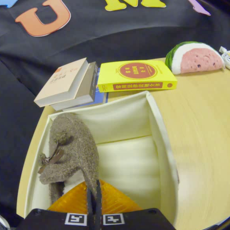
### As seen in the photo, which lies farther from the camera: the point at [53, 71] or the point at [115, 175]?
point at [53, 71]

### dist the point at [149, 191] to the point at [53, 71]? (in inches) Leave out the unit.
33.5

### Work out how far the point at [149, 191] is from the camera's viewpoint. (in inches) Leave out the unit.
7.9

